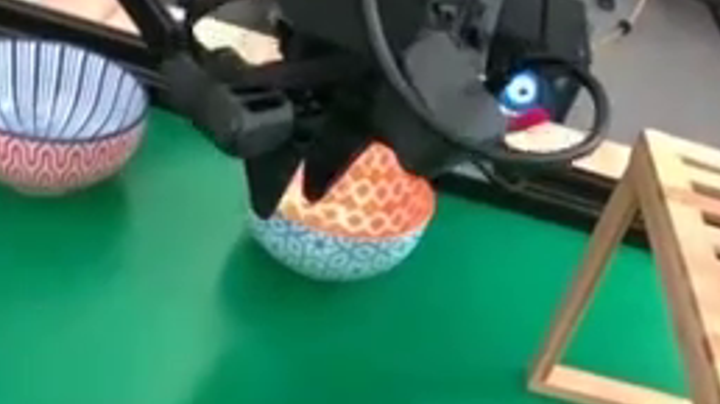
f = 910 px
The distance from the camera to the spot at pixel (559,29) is 223.6 centimetres.
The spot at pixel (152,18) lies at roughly 69.7 centimetres from the camera.
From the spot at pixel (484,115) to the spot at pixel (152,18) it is 36.4 centimetres.
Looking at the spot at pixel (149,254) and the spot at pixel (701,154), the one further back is the spot at pixel (149,254).
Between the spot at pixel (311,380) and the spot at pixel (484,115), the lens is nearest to the spot at pixel (484,115).
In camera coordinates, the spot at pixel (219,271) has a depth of 54.3 centimetres.
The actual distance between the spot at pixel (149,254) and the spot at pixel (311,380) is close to 13.0 centimetres.
